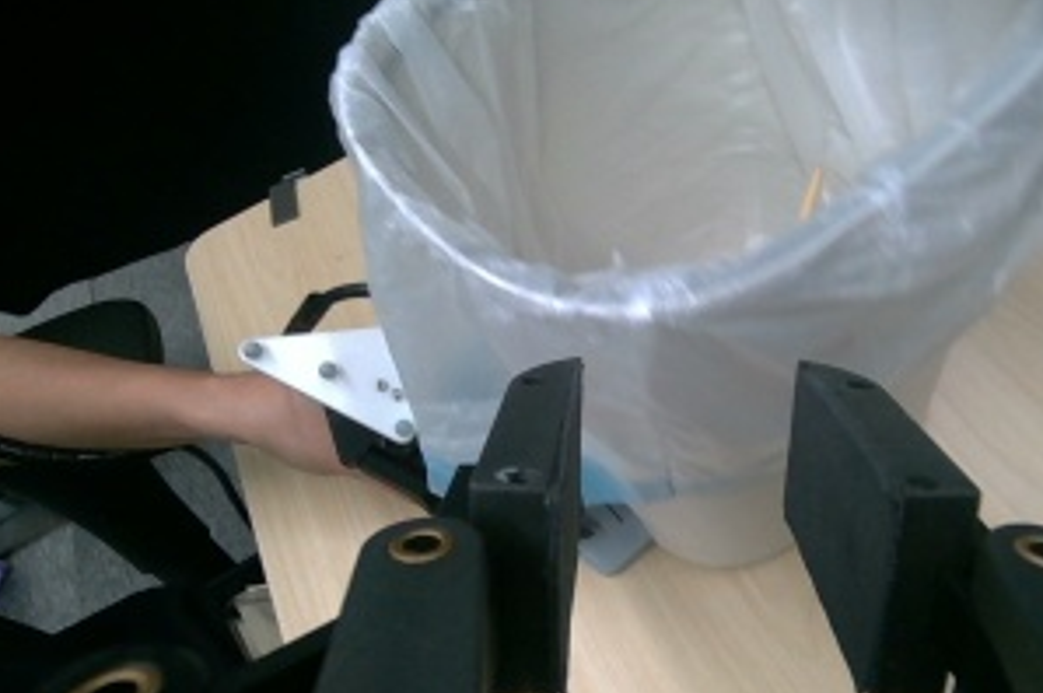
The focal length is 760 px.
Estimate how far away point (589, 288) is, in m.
0.17
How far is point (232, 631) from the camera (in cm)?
51.0
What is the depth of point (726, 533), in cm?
32.1
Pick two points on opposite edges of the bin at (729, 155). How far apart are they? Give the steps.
True span ≈ 18.6 cm
Edges: (369, 255), (1034, 255)
Apparent span = 1034 − 369 = 665 px
